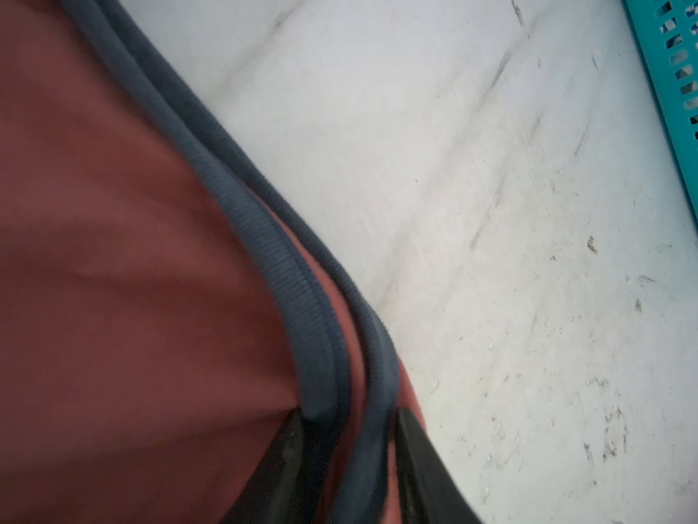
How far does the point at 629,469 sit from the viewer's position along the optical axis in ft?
0.543

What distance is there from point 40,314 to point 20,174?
0.102ft

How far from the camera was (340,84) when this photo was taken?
0.118 m

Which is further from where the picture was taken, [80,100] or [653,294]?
[653,294]

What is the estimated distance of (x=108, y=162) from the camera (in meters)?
0.078

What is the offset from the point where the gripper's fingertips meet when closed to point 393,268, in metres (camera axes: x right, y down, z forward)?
(0.017, -0.047, 0.025)

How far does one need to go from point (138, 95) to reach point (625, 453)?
0.276 metres

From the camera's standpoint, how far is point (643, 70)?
21.7cm

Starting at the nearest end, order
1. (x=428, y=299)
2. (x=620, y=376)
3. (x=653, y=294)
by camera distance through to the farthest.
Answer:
1. (x=428, y=299)
2. (x=620, y=376)
3. (x=653, y=294)

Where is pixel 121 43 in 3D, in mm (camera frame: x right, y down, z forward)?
(-62, -56, 81)

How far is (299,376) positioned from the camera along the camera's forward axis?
0.085 metres

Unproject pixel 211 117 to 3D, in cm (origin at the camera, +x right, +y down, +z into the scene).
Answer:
(-4.3, -4.2, 9.2)

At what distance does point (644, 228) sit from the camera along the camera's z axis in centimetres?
19.6

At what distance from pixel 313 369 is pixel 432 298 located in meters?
0.063

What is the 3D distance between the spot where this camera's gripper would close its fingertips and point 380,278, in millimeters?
51

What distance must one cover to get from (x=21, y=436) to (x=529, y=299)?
18.5 cm

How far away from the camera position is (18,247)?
0.070 m

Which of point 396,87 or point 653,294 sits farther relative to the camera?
point 653,294

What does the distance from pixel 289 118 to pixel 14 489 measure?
0.389 ft

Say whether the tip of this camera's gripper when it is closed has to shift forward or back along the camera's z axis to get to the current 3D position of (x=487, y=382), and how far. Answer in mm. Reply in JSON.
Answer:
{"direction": "forward", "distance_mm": 38}

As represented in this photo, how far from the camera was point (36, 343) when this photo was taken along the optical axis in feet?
0.233

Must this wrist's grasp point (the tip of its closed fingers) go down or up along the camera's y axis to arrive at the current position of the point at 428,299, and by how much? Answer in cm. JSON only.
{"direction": "up", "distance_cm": 3.5}

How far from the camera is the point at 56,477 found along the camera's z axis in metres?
0.071

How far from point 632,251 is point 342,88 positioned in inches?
8.28

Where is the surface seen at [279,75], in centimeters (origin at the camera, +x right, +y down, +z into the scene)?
(-2.6, -6.5, 10.9)

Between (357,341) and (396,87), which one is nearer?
(357,341)

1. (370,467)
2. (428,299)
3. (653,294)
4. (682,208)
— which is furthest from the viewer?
(682,208)
